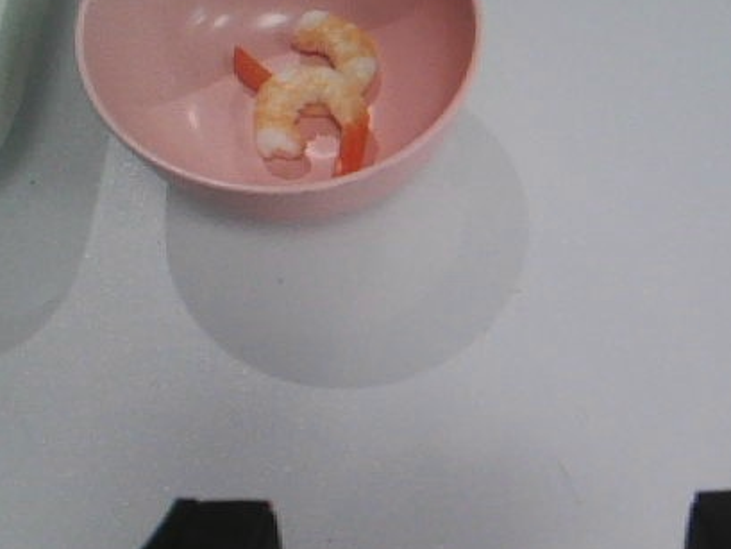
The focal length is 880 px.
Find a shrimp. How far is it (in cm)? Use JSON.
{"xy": [326, 34], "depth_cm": 34.5}
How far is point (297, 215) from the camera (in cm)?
29.8
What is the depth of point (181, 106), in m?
0.331
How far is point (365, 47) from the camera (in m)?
0.346
